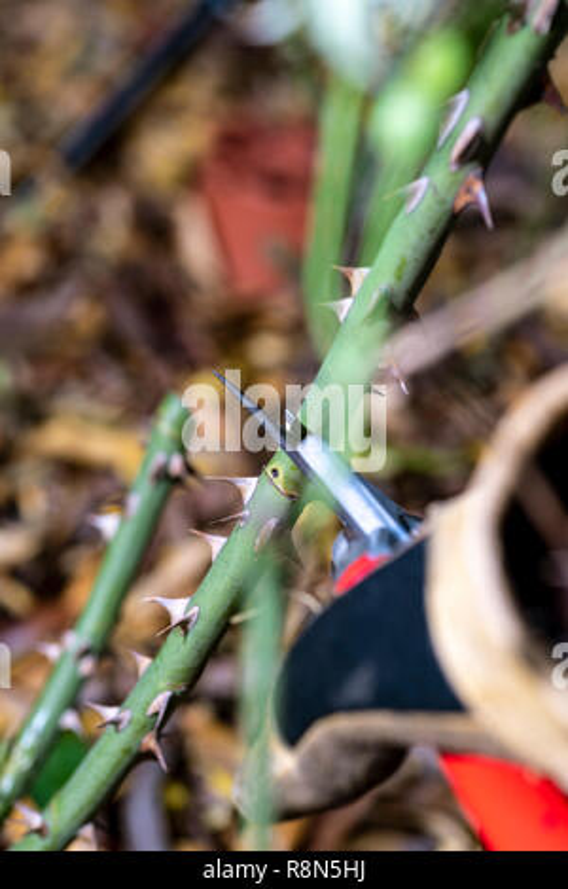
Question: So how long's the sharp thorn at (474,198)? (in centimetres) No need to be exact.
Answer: Approx. 1 cm

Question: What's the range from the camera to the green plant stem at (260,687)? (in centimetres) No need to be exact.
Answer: Approx. 37 cm

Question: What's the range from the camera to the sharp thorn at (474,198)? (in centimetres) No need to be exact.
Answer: Approx. 34 cm

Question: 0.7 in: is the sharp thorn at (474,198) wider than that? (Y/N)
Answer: N

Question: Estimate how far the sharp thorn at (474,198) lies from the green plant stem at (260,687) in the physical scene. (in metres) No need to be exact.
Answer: Approx. 0.12 m

